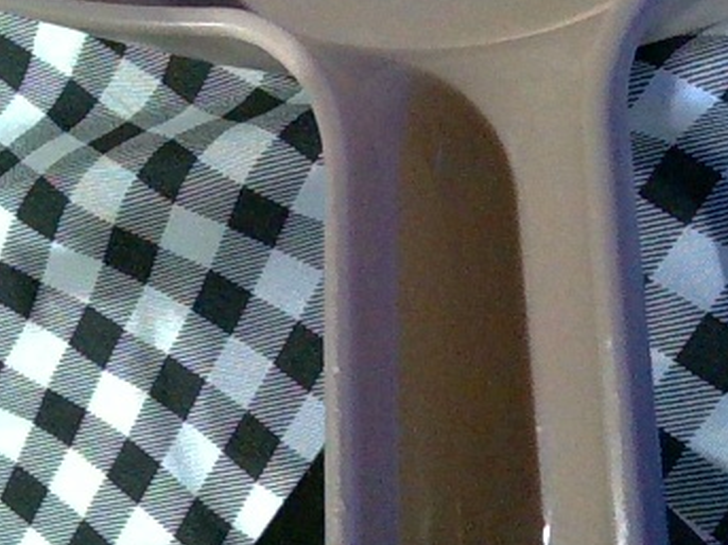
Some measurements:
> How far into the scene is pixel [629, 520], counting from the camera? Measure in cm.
About 6.7 centimetres from the camera.
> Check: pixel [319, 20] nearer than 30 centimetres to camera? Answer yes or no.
yes
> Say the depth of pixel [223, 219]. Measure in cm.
I'd say 16.8 centimetres.
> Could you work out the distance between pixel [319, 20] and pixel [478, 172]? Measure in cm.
~7.1 centimetres
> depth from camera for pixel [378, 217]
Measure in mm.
85 millimetres or so.
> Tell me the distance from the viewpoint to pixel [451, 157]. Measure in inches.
Somewhere near 3.8 inches.
